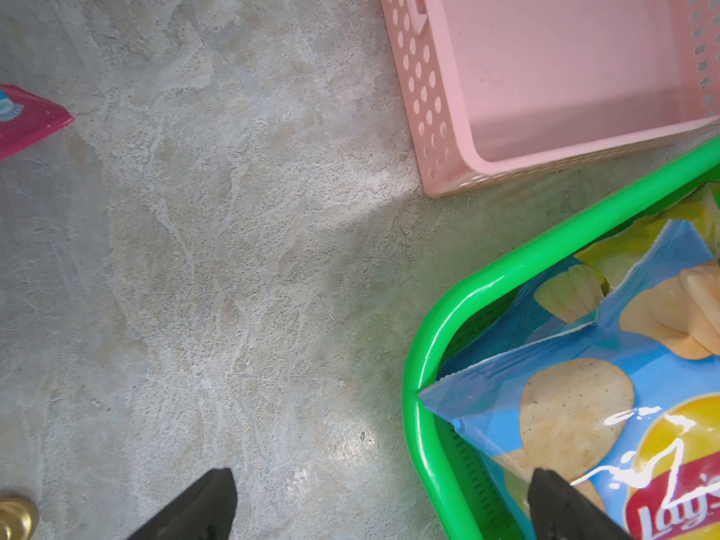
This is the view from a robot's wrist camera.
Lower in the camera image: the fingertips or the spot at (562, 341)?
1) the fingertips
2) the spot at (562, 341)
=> 1
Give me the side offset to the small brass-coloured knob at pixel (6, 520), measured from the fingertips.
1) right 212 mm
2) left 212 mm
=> 2
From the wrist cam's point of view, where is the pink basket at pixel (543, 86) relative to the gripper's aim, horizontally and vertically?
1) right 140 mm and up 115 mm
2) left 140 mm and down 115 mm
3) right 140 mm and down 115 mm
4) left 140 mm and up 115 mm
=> 1
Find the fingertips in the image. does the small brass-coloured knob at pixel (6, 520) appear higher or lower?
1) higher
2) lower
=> 2
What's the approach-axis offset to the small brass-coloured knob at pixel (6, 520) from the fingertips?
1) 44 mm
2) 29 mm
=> 1
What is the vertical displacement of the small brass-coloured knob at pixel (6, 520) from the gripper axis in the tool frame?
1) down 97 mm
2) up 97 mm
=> 1
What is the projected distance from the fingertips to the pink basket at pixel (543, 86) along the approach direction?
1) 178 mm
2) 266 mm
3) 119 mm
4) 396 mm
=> 2
